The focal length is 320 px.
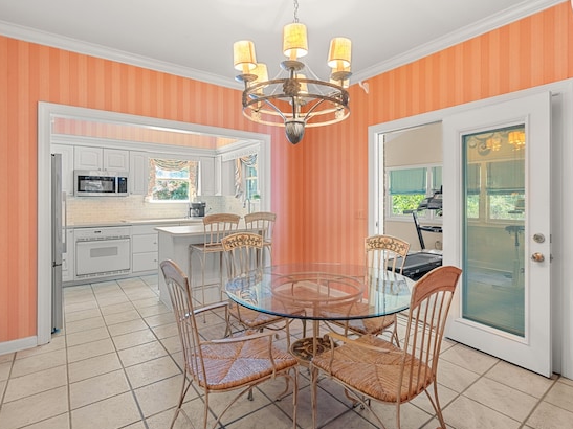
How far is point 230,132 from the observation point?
4.09 meters

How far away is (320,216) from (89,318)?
307 centimetres

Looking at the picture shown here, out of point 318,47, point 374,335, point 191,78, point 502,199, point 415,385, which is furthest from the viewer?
point 191,78

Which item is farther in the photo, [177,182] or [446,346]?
[177,182]

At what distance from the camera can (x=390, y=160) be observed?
21.9 feet

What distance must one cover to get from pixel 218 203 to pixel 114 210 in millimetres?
2048

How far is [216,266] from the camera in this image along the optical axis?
13.1 feet

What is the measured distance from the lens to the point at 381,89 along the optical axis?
366cm

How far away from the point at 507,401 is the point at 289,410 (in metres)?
1.41

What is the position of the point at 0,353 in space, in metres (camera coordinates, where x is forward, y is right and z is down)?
(2.83, -2.47, 1.20)

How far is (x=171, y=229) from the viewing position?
4027 millimetres

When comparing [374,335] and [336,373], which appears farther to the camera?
[374,335]

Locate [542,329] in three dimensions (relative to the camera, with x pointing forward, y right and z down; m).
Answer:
(2.32, 1.88, 0.84)

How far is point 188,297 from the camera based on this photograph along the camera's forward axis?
4.79 ft

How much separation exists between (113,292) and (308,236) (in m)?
2.93

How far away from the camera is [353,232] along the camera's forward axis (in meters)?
4.09

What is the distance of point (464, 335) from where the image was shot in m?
2.84

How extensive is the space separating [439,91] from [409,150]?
3.36 meters

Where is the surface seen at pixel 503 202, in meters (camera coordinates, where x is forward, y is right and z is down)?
(2.62, 1.79, -0.10)

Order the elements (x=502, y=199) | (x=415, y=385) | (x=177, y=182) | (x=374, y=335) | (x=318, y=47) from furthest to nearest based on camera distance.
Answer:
1. (x=177, y=182)
2. (x=318, y=47)
3. (x=502, y=199)
4. (x=374, y=335)
5. (x=415, y=385)

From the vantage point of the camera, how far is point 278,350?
186 cm

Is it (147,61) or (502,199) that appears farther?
(147,61)

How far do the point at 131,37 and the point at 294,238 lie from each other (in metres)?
3.06
